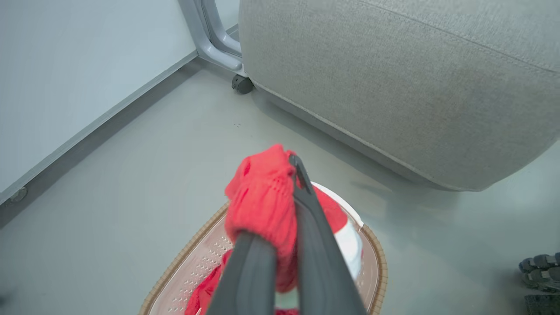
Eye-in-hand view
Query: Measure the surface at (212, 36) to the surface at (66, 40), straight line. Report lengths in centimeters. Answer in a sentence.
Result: The actual distance between the surface at (212, 36) and the surface at (66, 40) is close to 36.3cm.
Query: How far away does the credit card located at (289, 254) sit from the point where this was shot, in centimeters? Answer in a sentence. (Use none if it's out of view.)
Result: none
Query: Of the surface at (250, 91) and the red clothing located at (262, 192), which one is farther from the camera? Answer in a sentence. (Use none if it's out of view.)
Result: Of the red clothing located at (262, 192) and the surface at (250, 91), the more remote from the camera is the surface at (250, 91).
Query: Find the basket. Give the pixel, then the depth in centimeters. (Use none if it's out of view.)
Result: (376, 258), 28.2cm
